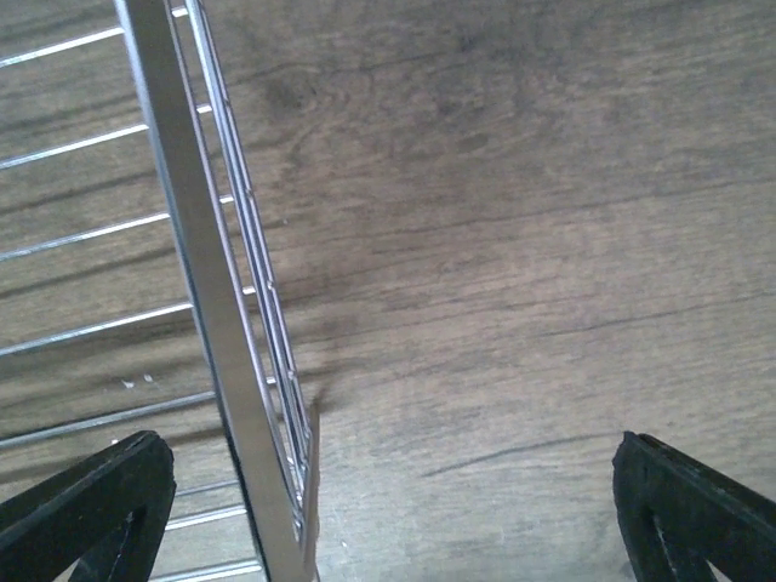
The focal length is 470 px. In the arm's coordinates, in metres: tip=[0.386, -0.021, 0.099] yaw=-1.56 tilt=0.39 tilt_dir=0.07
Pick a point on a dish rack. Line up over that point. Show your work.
Dish rack: pixel (273, 451)
Spot straight below the gripper: (398, 372)
Offset right in the image ≈ -0.017 m
Offset up in the image ≈ 0.012 m (as if seen from straight overhead; perspective puts the point's pixel below the landing spot)
Image right, in the arm's axes = (cos(yaw), sin(yaw)) = (cos(-1.56), sin(-1.56)) = (0.011, -1.000)
Image up, in the arm's axes = (-sin(yaw), cos(yaw)) = (1.000, 0.011)
Move = offset right × image right + offset up × image up = -0.017 × (0.011, -1.000) + 0.012 × (1.000, 0.011) = (0.012, 0.017) m
Target = tip + move = (0.386, -0.021) + (0.012, 0.017) = (0.398, -0.004) m
Distance to move = √(0.012² + 0.017²) = 0.021 m
Already lined up (within 0.02 m)? 0.021 ≥ 0.02, so no
